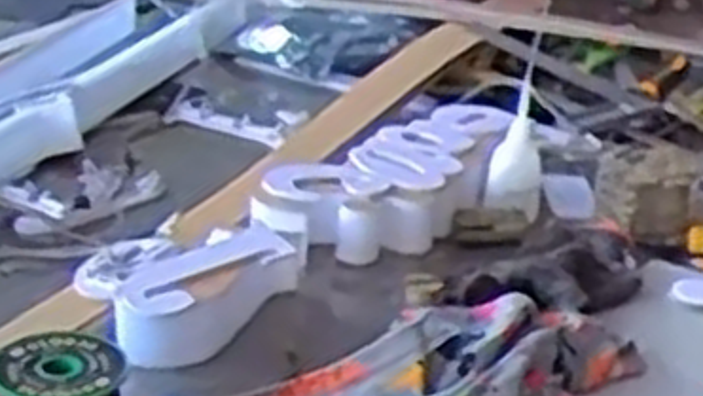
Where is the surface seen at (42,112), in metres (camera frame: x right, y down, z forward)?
(-0.249, -0.069, 1.097)

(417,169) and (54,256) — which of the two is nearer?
(54,256)

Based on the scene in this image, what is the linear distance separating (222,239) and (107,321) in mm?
104

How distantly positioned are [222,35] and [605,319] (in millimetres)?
631

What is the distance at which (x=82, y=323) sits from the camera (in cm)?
82.8

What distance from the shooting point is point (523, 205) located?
3.452ft

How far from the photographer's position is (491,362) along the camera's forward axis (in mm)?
766

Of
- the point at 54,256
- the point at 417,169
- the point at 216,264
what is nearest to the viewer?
the point at 216,264

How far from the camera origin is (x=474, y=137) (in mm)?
1102

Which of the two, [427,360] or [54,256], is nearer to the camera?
[427,360]

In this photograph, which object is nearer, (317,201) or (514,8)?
(317,201)

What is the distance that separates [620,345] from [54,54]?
677 millimetres

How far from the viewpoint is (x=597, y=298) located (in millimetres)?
918

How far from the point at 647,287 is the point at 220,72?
0.544 metres

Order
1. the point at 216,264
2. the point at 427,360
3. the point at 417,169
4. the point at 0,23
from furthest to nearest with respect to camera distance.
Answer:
the point at 0,23
the point at 417,169
the point at 216,264
the point at 427,360

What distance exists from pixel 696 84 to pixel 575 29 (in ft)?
0.489

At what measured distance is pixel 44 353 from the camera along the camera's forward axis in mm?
692

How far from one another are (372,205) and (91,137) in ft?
0.943

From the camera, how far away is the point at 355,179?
1015mm

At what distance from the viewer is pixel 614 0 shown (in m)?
1.715

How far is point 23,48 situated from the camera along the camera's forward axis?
131.2cm

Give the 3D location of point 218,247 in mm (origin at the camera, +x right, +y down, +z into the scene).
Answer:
(-85, 31, 873)

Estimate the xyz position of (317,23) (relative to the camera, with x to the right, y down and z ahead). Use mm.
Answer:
(-35, -178, 1414)
